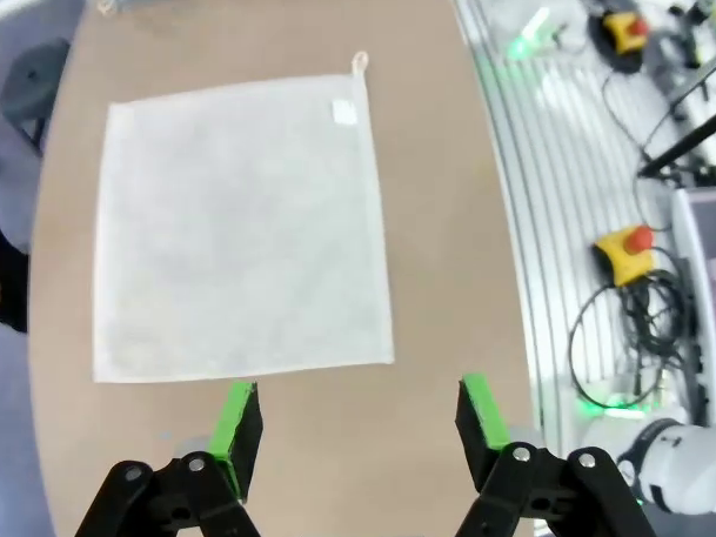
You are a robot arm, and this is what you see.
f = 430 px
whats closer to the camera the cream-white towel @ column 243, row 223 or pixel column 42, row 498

cream-white towel @ column 243, row 223

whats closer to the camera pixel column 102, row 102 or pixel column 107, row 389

pixel column 107, row 389

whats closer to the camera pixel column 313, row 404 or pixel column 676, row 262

pixel column 313, row 404

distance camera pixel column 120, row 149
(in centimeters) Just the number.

47.1

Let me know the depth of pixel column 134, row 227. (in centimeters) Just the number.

45.2

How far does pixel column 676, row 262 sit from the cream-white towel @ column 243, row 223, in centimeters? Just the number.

73.6

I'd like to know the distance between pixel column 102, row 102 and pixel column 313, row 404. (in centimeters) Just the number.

48.6

